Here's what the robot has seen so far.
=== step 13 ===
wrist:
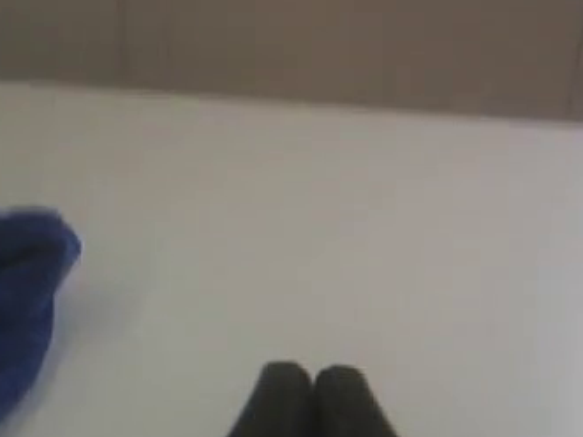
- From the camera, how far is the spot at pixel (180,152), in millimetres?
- 656 mm
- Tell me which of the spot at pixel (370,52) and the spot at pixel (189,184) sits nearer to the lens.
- The spot at pixel (189,184)
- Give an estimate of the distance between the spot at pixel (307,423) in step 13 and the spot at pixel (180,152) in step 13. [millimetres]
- 569 mm
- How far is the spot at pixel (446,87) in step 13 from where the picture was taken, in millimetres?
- 922 mm
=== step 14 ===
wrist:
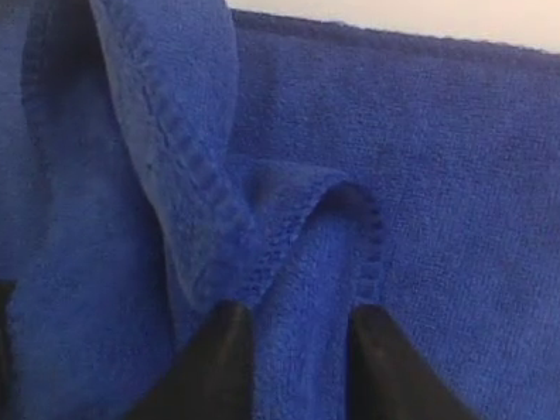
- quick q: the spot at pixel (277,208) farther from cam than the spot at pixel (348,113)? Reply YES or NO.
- NO
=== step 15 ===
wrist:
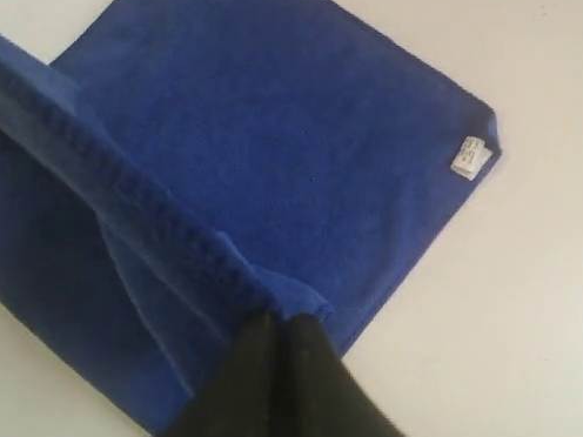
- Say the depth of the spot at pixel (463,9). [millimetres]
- 439 mm
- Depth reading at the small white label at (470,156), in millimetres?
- 403 mm
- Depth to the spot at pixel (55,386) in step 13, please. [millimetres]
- 420 mm
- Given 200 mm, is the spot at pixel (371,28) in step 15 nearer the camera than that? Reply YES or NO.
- NO
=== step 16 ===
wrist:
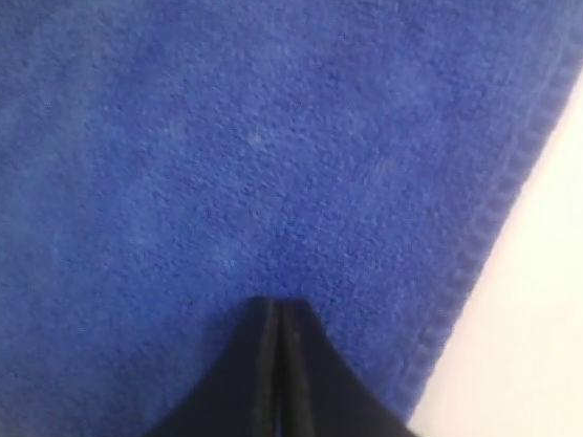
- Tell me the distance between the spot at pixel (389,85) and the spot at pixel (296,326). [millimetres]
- 55 mm
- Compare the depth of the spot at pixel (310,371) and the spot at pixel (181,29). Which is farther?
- The spot at pixel (181,29)
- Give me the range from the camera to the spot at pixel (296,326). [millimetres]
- 102 mm
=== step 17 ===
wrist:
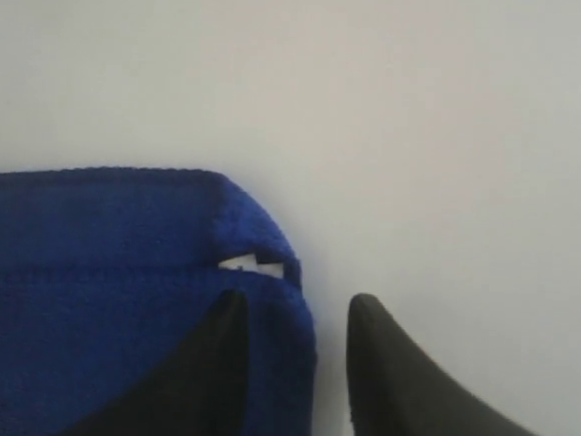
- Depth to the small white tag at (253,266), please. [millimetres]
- 138 mm
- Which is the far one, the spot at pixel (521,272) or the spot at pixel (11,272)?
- The spot at pixel (11,272)
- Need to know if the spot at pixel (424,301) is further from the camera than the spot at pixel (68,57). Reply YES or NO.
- NO
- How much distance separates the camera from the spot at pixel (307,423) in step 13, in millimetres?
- 98 mm
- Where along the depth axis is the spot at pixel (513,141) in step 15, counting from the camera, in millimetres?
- 411 mm
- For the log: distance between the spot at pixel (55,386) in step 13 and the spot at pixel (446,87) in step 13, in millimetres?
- 615 mm
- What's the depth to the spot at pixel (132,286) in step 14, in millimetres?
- 193 mm
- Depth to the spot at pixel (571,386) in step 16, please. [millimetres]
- 124 mm
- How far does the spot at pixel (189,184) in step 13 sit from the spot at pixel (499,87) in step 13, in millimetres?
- 451 mm
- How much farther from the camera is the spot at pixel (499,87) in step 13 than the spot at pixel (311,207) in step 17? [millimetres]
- 785 mm
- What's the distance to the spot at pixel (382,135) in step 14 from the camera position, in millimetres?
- 187 mm
